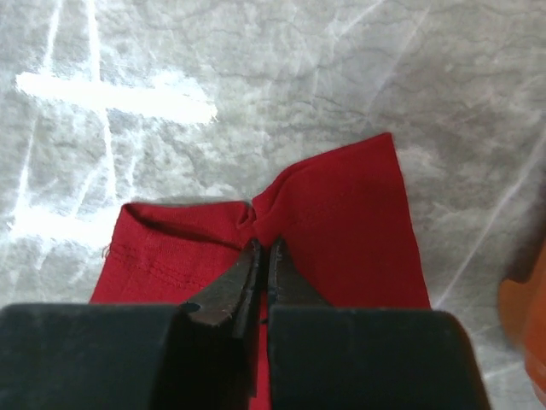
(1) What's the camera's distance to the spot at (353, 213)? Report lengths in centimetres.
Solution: 14.6 centimeters.
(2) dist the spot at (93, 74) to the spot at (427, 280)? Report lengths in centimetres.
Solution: 17.2 centimeters.
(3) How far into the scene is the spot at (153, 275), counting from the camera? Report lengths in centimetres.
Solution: 15.0 centimeters.
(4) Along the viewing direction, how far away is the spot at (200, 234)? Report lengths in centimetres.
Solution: 14.7 centimeters.
